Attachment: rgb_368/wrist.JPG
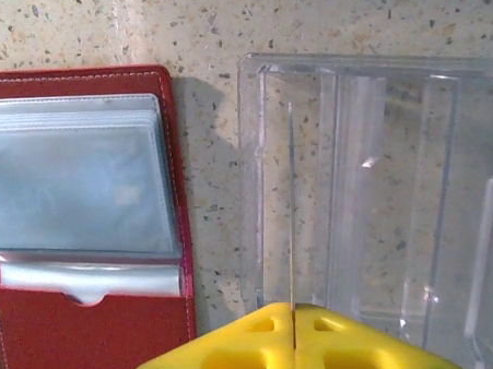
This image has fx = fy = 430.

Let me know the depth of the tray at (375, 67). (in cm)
~15.1 cm
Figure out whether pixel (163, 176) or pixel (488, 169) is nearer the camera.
Pixel (488, 169)
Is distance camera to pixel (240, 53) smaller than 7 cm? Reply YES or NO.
NO
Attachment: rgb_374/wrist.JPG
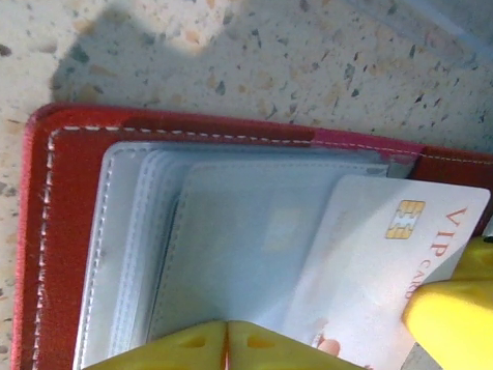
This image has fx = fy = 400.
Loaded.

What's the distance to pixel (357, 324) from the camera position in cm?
~12.1 cm
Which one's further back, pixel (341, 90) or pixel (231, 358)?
Pixel (341, 90)
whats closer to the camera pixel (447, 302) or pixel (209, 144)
Pixel (209, 144)
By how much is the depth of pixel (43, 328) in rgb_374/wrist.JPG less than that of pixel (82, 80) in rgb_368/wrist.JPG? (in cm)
10.4 cm
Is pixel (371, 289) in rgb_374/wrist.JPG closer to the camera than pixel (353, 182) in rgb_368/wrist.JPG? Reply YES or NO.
YES
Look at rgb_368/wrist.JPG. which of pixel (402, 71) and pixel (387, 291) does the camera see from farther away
Pixel (387, 291)
